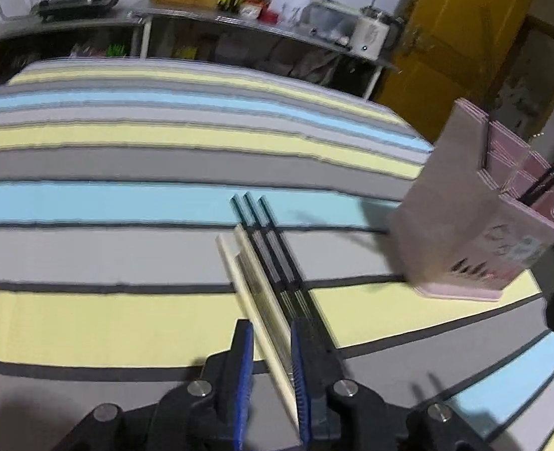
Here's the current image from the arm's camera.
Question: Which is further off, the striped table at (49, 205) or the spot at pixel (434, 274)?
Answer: the spot at pixel (434, 274)

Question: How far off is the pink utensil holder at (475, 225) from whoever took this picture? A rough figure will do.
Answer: 184 millimetres

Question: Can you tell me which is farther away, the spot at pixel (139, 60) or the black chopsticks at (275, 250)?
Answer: the spot at pixel (139, 60)

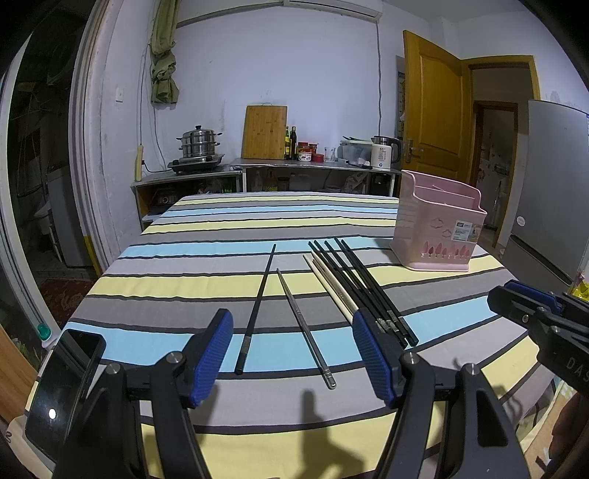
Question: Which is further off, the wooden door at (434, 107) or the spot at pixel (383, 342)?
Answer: the wooden door at (434, 107)

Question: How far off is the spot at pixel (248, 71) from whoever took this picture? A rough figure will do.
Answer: 1279 millimetres

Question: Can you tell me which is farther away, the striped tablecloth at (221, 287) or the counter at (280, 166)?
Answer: the counter

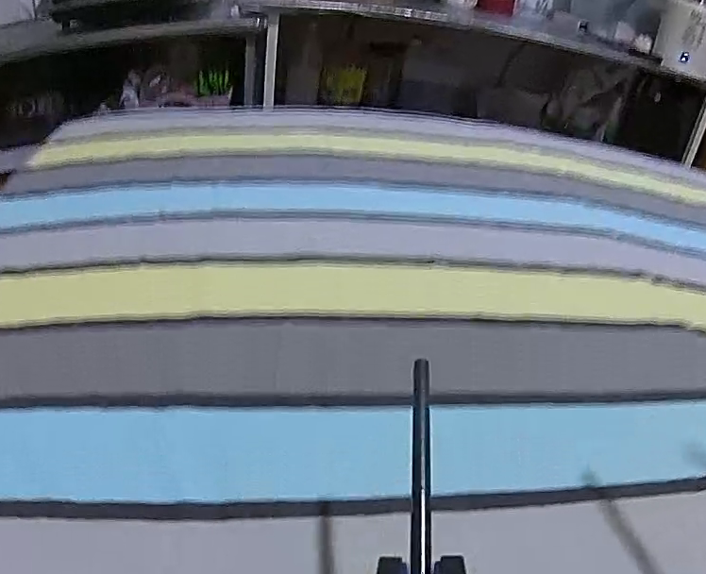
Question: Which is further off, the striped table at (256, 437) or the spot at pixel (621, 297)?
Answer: the spot at pixel (621, 297)

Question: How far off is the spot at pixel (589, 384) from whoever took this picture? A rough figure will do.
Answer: 245 millimetres

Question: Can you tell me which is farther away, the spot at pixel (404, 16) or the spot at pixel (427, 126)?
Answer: the spot at pixel (404, 16)

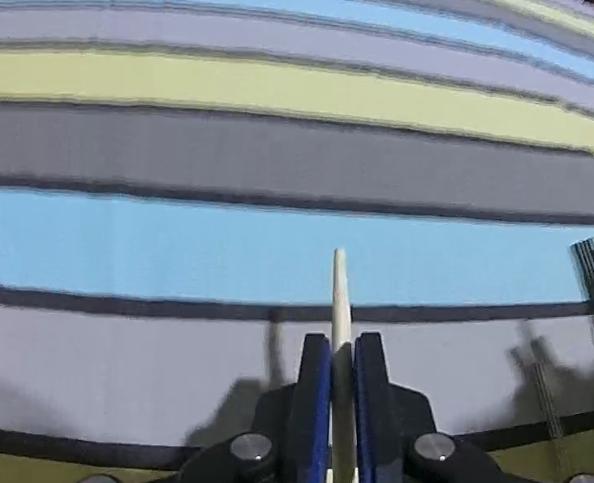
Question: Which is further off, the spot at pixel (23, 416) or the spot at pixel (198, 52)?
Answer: the spot at pixel (198, 52)

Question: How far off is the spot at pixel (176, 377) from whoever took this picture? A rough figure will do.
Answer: 150 millimetres

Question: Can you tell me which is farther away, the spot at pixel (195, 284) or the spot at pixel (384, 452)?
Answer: the spot at pixel (195, 284)

